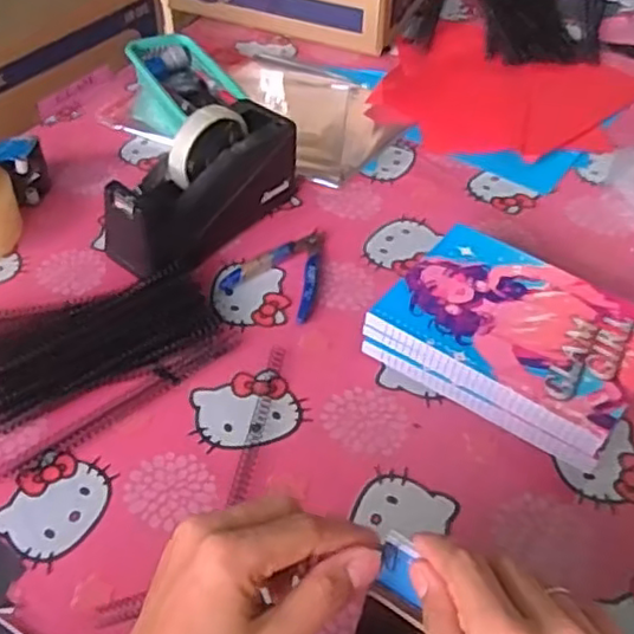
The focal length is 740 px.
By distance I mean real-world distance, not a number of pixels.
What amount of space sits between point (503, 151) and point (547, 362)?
13.70 inches

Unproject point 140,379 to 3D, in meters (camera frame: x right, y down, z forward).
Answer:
(-0.148, 0.052, 0.613)

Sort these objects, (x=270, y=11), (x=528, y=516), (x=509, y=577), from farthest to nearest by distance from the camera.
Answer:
1. (x=270, y=11)
2. (x=528, y=516)
3. (x=509, y=577)

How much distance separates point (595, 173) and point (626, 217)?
0.077 meters

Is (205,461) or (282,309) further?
(282,309)

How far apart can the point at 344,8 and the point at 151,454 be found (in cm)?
70.6

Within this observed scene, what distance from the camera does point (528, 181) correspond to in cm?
82.7

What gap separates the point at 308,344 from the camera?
65.1 cm

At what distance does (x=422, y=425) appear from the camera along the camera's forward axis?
60.5cm

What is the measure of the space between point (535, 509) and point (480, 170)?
1.358 ft

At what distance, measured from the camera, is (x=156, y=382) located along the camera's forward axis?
2.014ft

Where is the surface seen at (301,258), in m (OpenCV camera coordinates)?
(-0.016, -0.057, 0.721)

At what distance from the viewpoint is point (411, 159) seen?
862 mm

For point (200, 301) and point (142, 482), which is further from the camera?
point (200, 301)

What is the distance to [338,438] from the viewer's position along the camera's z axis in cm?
59.0

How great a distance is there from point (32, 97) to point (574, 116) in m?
0.736

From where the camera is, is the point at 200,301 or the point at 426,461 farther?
the point at 200,301

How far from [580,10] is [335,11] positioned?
0.382m

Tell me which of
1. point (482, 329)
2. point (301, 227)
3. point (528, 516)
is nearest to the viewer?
point (528, 516)

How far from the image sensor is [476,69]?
38.65 inches

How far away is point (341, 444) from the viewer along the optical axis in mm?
586

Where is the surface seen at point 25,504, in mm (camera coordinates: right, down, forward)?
(-215, 138, 538)

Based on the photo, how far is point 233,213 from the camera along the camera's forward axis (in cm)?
72.2
